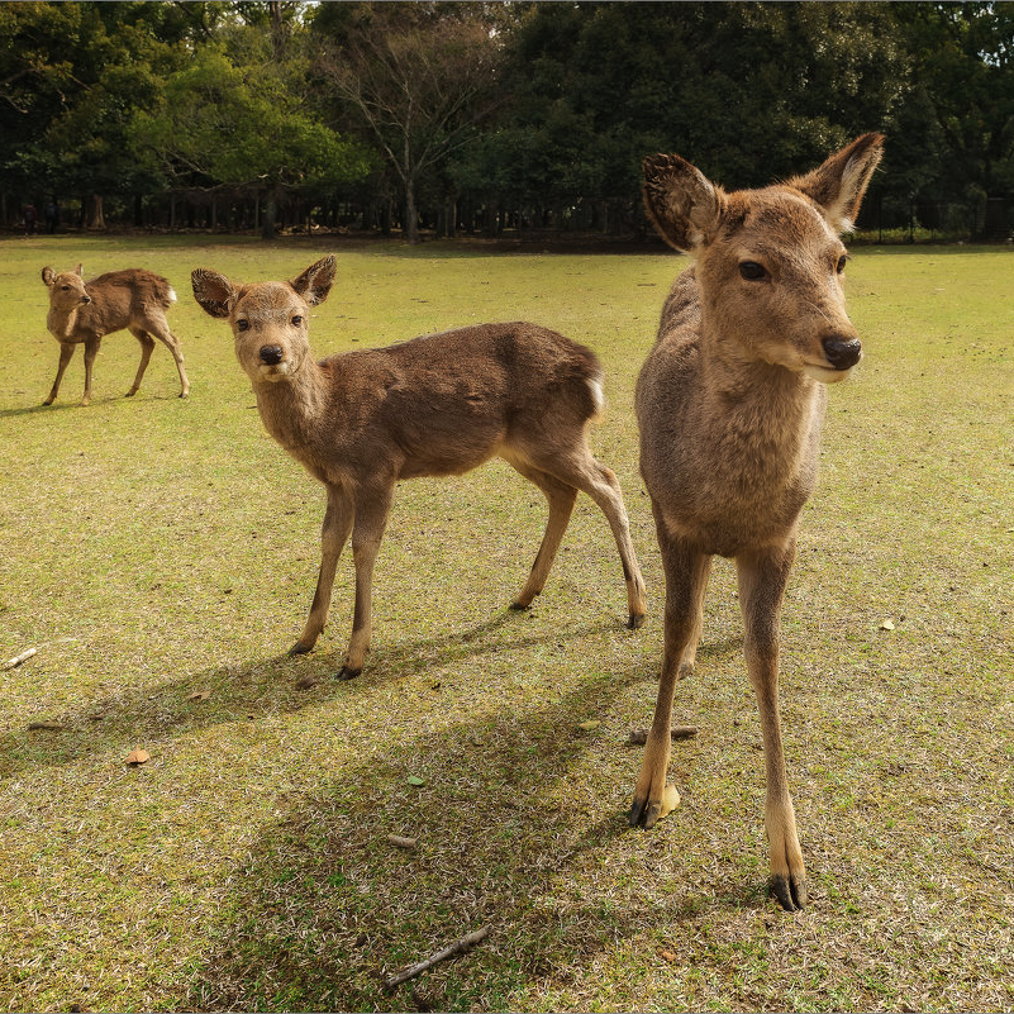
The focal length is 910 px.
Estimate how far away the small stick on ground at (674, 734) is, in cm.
385.2
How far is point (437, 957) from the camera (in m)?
2.71
